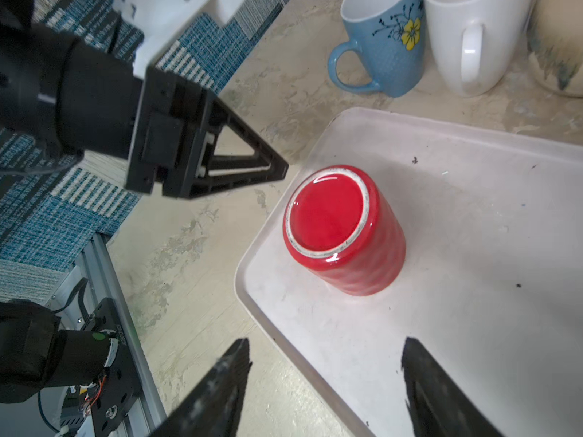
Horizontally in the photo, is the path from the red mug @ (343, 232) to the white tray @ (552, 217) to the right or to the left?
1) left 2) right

2

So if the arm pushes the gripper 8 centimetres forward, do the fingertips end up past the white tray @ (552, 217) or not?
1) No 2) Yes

1

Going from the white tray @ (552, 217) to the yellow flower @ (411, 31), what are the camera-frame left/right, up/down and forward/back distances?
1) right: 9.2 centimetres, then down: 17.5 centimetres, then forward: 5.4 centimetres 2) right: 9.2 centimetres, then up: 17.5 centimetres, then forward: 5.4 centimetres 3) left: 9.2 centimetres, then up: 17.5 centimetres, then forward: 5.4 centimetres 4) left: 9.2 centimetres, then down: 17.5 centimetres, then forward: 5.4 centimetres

3

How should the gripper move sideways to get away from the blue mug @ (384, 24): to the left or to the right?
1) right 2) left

2

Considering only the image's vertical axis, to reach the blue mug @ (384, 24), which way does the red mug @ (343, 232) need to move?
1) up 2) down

1

